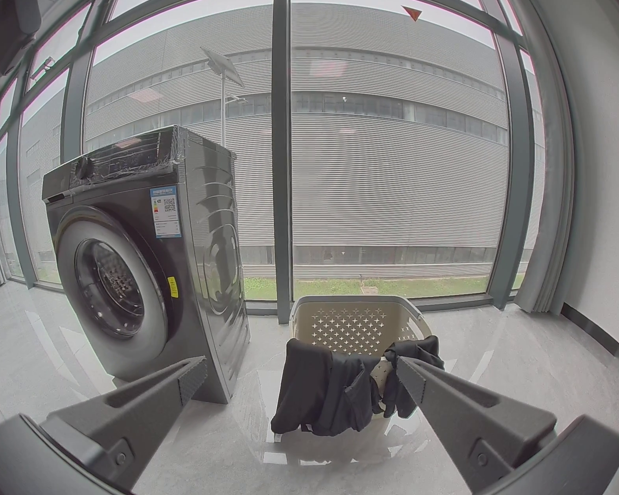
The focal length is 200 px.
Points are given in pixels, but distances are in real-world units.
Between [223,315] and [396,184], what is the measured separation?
982 mm

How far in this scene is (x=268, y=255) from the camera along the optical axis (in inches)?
42.03

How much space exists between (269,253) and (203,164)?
65.8 centimetres

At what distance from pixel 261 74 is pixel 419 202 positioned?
1.04m

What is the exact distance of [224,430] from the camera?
0.46 m

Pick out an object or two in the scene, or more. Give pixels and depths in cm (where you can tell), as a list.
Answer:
- wall [611,190]
- basket [358,325]: 67.7 cm

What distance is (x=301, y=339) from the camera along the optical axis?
658mm

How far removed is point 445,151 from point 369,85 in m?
0.53

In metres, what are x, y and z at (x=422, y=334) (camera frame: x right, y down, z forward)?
(0.318, 0.238, 0.500)

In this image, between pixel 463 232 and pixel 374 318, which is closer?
pixel 374 318

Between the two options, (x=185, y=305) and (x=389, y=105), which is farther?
(x=389, y=105)

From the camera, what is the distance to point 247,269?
1.10 meters

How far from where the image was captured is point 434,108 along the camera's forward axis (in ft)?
2.87

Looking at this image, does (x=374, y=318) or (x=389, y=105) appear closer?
(x=374, y=318)

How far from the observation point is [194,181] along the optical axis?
41.5 centimetres

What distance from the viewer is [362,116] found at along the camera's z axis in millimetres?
891

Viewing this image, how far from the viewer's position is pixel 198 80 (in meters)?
0.80

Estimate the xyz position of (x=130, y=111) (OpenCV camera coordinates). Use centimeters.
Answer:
(-102.4, -81.4, 80.7)
